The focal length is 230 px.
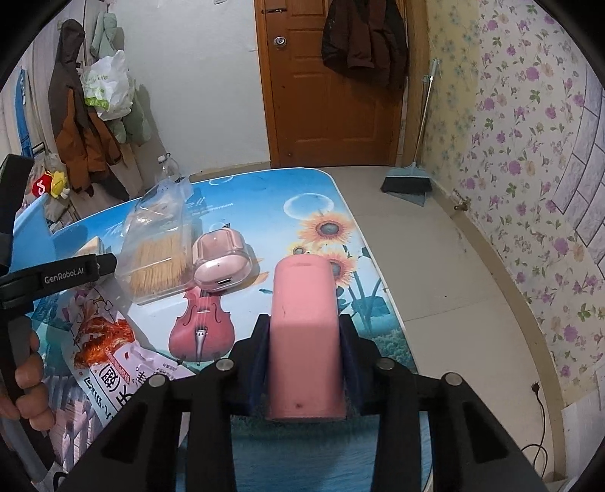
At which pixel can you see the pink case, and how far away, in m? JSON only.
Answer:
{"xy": [304, 329], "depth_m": 0.099}

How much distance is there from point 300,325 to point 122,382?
0.119 metres

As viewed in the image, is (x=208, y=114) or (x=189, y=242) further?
(x=208, y=114)

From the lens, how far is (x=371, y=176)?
143.6cm

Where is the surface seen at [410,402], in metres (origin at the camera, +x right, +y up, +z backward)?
(0.031, -0.041, -0.052)

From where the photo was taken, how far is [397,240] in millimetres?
1017

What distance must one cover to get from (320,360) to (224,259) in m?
0.089

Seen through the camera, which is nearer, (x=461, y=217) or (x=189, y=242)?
(x=189, y=242)

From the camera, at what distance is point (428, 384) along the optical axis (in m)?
0.063

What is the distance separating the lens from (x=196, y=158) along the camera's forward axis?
1377 mm

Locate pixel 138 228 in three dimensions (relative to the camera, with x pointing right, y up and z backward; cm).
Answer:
(-17.8, 3.4, -20.3)

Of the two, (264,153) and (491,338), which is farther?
(264,153)

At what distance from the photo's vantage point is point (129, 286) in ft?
0.498

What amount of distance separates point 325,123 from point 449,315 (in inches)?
51.15

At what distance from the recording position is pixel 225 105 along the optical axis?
1149 mm

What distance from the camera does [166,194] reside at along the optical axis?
216mm

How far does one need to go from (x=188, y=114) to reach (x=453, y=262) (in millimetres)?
1721

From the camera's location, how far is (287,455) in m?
0.081
